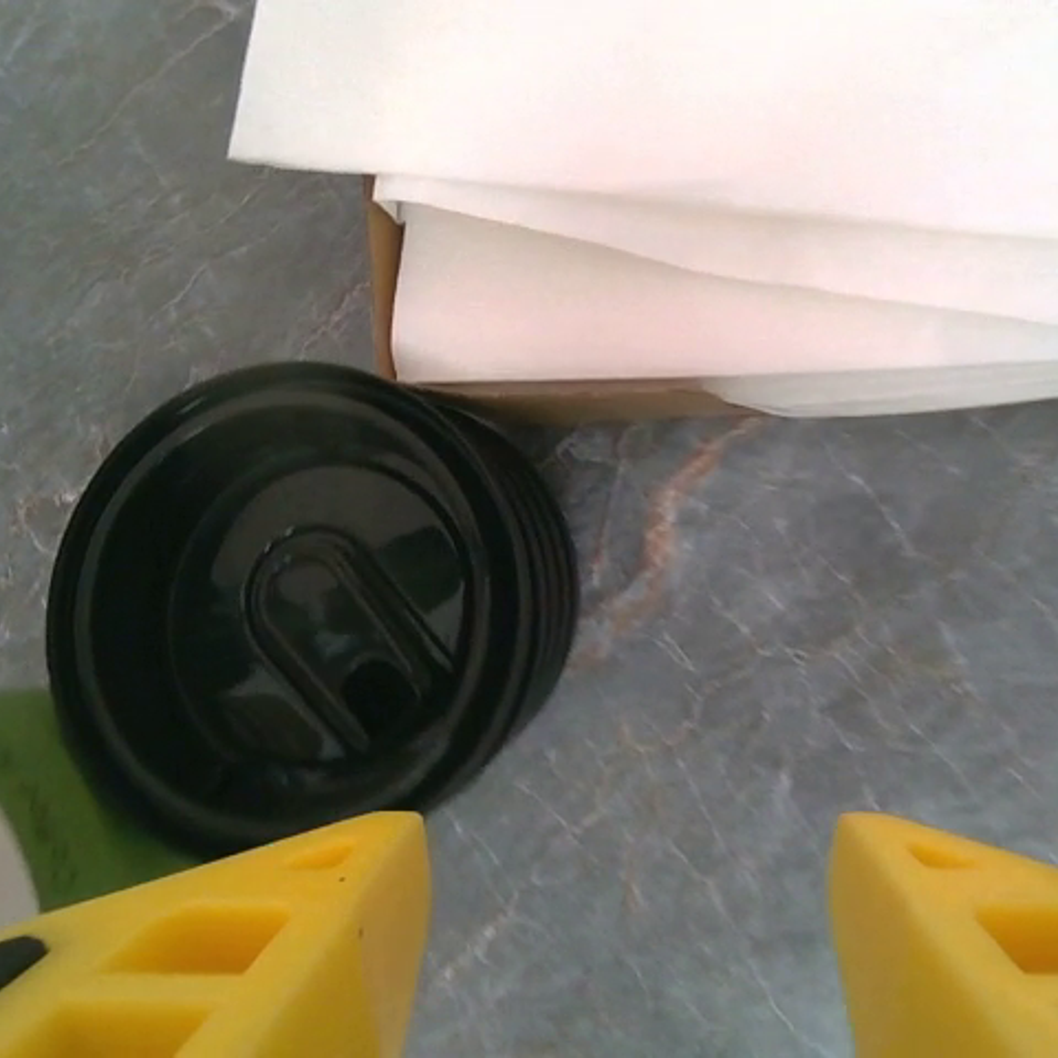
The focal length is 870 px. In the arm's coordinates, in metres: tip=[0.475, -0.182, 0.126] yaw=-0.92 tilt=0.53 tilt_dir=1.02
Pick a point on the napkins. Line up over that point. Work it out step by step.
Napkins: at (803, 133)
Spot straight below the gripper: (731, 699)
Error right in the picture ~ 0.021 m
Error up in the picture ~ 0.101 m
Picture right, in the arm's axes = (cos(yaw), sin(yaw)) = (cos(-0.92), sin(-0.92)) = (0.606, -0.796)
Picture up, in the arm's axes = (-sin(yaw), cos(yaw)) = (0.796, 0.606)
Move = error right * picture right + error up * picture up = 0.021 * (0.606, -0.796) + 0.101 * (0.796, 0.606) = (0.093, 0.044) m
Goal = tip + move = (0.475, -0.182) + (0.093, 0.044) = (0.568, -0.138) m
Distance to move = sqrt(0.093**2 + 0.044**2) = 0.103 m
Already lined up (within 0.02 m)? 0.103 >= 0.02, so no
